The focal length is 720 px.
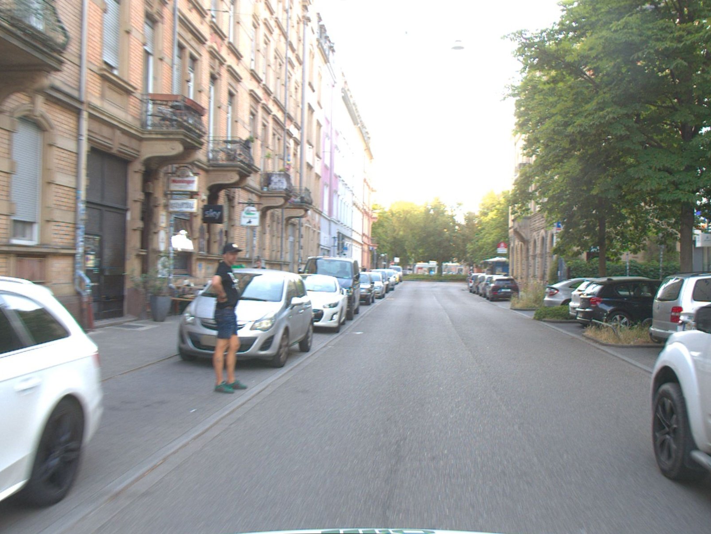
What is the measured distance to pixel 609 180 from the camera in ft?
65.5

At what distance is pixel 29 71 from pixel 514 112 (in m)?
19.4

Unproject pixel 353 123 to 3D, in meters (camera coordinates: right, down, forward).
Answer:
(-0.27, -13.46, 70.62)

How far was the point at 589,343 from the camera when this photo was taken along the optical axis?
17.3 m

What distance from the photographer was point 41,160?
43.3 feet

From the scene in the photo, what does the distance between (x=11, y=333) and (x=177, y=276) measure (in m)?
17.1

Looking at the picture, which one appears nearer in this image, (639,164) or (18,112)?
(18,112)

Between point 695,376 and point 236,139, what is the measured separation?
75.7 feet

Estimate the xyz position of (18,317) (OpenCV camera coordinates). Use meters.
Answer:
(-2.05, 0.29, 4.33)

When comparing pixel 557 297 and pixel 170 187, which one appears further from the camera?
pixel 557 297

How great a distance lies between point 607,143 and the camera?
1847 cm

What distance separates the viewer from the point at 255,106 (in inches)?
1162

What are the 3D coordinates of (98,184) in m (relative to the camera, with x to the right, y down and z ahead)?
(-5.71, -1.74, 15.81)

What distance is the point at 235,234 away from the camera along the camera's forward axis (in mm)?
26837

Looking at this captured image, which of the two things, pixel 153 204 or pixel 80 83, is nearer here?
pixel 80 83

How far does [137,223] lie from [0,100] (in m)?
6.42

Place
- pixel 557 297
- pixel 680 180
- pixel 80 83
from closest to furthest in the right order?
pixel 80 83 → pixel 680 180 → pixel 557 297

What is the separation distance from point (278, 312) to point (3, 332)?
23.5 feet

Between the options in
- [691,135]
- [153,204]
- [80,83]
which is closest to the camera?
[80,83]

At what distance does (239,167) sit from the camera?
2303 cm

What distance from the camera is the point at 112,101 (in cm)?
1589

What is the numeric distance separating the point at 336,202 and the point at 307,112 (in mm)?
15902

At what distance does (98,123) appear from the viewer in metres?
15.2
